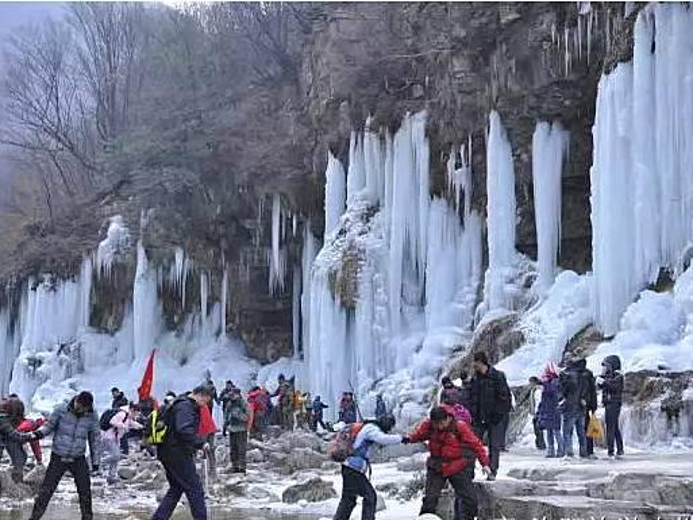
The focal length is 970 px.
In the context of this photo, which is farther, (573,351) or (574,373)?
(573,351)

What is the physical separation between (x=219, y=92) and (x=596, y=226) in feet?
75.2

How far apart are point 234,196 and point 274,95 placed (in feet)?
16.0

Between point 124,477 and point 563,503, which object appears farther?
point 124,477

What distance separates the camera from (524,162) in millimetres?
25060

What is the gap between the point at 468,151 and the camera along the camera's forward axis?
84.4ft

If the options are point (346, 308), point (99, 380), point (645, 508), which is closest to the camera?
point (645, 508)

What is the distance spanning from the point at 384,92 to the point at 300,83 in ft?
23.6

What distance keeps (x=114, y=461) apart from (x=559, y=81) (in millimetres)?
14289

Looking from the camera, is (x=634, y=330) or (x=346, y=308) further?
(x=346, y=308)

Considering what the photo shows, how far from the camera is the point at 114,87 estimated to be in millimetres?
45615

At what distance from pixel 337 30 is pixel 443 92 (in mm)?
5936

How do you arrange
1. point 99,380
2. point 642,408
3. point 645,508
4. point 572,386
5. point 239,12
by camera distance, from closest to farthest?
point 645,508 < point 572,386 < point 642,408 < point 99,380 < point 239,12

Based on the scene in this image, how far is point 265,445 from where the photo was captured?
60.1 ft

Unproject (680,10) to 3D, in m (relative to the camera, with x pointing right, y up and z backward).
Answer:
(6.14, 4.60, -18.07)

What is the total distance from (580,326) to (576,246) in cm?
643

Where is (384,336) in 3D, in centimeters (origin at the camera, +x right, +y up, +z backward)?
(97, -198, -2511)

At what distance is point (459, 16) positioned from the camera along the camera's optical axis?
25723mm

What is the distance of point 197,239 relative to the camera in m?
33.4

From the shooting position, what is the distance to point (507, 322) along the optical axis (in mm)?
21109

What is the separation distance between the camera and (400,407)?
21912 mm

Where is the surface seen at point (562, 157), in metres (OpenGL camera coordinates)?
(5.17, 2.46, -23.45)

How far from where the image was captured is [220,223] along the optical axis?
3368 cm
